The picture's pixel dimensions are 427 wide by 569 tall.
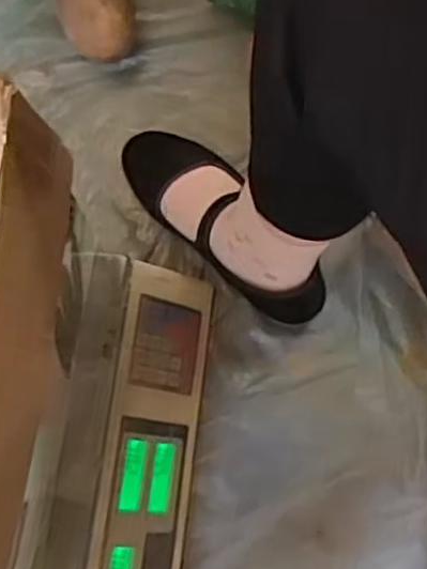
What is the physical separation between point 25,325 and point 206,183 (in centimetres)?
33.4

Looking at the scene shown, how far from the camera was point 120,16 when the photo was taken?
2.322 feet

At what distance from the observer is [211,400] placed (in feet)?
2.28

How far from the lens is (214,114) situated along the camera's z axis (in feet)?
2.47

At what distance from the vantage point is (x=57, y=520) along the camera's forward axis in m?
0.56

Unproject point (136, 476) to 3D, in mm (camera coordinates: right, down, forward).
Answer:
(-64, 160, 636)

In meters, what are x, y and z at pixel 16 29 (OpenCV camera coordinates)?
(-0.212, -0.275, 0.797)

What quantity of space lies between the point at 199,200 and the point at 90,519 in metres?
0.28

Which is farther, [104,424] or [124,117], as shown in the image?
[124,117]

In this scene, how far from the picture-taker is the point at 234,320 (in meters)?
0.71

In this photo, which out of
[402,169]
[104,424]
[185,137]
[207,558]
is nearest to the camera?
[402,169]

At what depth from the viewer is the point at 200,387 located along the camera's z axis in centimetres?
68.8

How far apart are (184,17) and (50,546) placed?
53.6cm

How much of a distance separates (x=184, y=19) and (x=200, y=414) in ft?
1.36

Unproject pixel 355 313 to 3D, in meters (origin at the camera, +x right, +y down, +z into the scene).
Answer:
(0.135, 0.027, 0.707)

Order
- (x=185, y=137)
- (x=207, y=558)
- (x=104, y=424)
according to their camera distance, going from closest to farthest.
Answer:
(x=104, y=424)
(x=207, y=558)
(x=185, y=137)

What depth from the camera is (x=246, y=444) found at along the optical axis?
688 mm

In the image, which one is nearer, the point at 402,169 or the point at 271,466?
the point at 402,169

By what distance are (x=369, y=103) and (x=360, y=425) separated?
1.357 ft

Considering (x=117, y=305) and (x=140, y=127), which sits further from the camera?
(x=140, y=127)

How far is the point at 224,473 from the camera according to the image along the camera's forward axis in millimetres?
683

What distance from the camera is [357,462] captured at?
26.80 inches

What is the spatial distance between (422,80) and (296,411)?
0.43 metres
